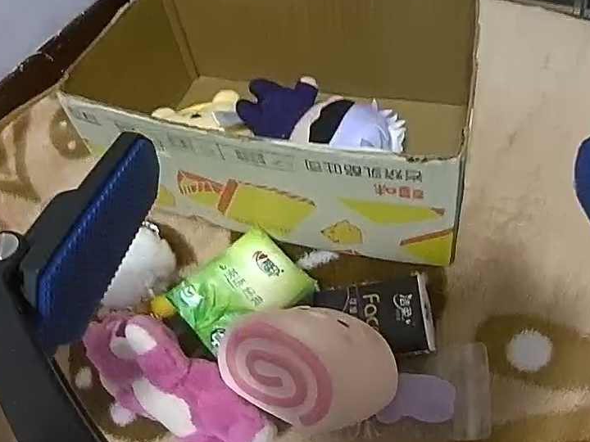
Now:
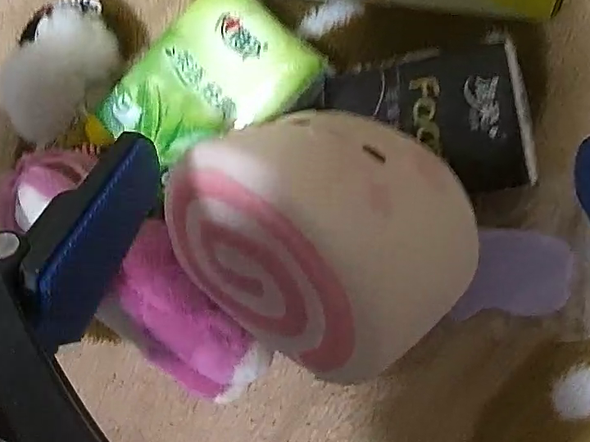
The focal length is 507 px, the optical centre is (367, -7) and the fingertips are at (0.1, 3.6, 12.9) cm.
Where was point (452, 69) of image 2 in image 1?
[387, 290]
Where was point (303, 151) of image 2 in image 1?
[307, 319]
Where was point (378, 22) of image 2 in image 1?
[346, 262]
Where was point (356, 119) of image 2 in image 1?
[333, 311]
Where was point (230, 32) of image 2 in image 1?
[261, 261]
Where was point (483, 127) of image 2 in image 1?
[402, 319]
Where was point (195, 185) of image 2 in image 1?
[247, 332]
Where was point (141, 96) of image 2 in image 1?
[201, 290]
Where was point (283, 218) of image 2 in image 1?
[301, 344]
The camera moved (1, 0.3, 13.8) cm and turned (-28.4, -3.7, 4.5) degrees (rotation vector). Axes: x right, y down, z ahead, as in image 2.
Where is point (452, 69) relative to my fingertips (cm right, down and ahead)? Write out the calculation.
Match in image 1: (387, 290)
Lens distortion: too large to triangulate
Depth by eye ≈ 15.3 cm
Right of the camera = (x - centre x) · depth / focal length = (452 - 367) · 15.3 / 507 = 2.6 cm
Down from the camera = (y - centre y) · depth / focal length = (69 - (-7)) · 15.3 / 507 = 2.3 cm
From the fingertips = (right, down, depth) - fingertips = (2.6, 2.3, 15.3) - (0.1, 3.6, 12.9) = (2.5, -1.3, 2.4) cm
Would the fingertips close on that exact spot? no
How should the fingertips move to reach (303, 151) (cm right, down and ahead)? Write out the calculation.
Match in image 1: (307, 319)
Lens distortion: too large to triangulate
Depth by eye ≈ 11.1 cm
Right of the camera ≈ -1.5 cm
Down from the camera ≈ 3.6 cm
From the fingertips = (right, down, depth) - fingertips = (-1.5, 3.6, 11.1) - (0.1, 3.6, 12.9) = (-1.6, 0.0, -1.8) cm
Would the fingertips close on that exact spot? yes
